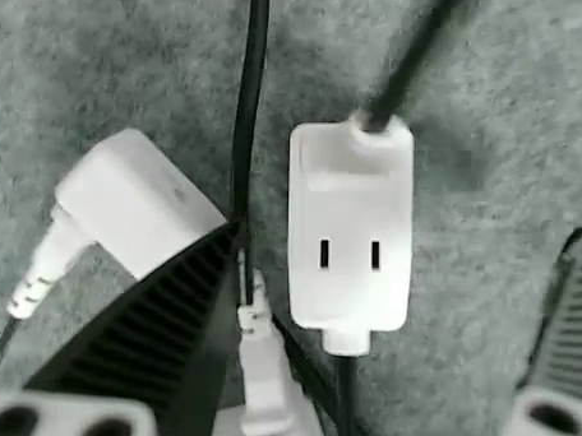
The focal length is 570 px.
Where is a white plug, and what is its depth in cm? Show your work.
Location: (351, 175)
Edge pixels: (288, 234), (412, 236)
Size in pixels = sqrt((412 - 288)^2 + (236 - 234)^2) = 124 px
Physical size ≈ 2.7 cm
Distance = focal length * physical size / size in pixels = 570 * 2.7 / 124 = 12.4 cm
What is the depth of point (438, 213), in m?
0.149
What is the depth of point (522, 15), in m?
0.140
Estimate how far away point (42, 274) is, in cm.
15.4
